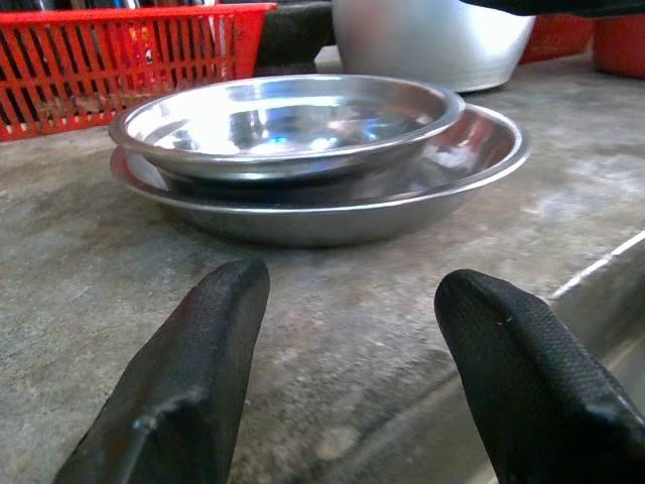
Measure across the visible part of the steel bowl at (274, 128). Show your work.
Actual size ≈ 12.9 cm
Endpoints: (112, 136), (455, 120)
Size in the image = √((455 - 112)² + (136 - 120)²) = 343 px
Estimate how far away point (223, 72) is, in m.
0.385
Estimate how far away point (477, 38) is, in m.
0.362
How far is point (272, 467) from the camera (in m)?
0.085
